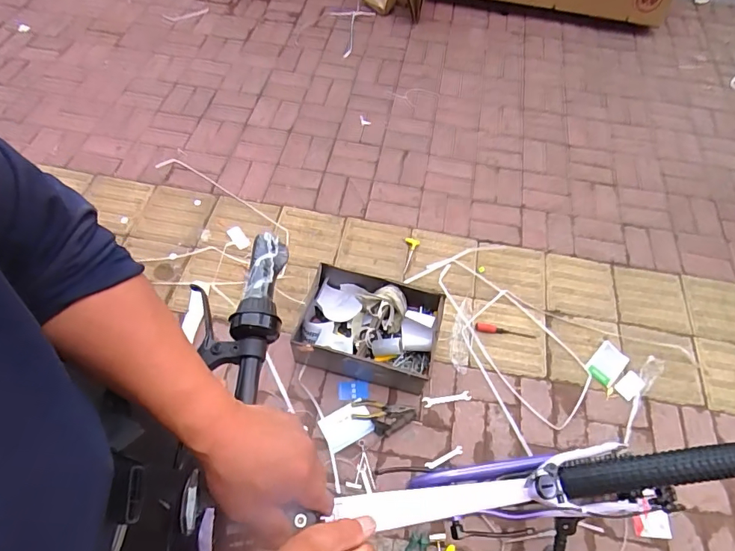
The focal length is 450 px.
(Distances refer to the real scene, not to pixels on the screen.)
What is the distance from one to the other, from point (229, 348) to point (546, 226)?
60.59 inches

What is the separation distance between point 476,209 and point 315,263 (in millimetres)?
681

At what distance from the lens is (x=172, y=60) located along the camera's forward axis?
7.515 ft

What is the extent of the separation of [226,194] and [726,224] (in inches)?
77.50

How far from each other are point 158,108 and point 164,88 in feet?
0.43

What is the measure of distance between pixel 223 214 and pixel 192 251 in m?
0.19

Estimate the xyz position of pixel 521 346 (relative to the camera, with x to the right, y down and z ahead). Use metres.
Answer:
(0.504, 0.231, 1.473)

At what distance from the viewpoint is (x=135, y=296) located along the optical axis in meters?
0.39

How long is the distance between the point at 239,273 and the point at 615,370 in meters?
1.27

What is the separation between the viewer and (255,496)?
0.40 metres

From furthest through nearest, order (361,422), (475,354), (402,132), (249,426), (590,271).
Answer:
1. (402,132)
2. (590,271)
3. (475,354)
4. (361,422)
5. (249,426)

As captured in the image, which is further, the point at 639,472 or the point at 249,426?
the point at 639,472

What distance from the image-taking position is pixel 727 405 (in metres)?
1.40

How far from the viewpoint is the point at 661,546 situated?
1203 mm

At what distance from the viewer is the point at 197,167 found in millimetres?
1829

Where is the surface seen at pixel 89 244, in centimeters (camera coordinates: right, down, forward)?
(-22.5, -2.6, 37.6)

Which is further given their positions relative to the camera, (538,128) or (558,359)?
(538,128)

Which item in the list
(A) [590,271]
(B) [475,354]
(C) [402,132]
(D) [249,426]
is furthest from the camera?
(C) [402,132]

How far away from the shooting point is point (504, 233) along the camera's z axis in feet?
5.68

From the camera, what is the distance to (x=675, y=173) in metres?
1.91

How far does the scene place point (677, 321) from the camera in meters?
1.54

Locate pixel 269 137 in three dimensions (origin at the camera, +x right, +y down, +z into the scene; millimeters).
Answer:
(-412, -582, 1917)

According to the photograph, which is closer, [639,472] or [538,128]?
[639,472]
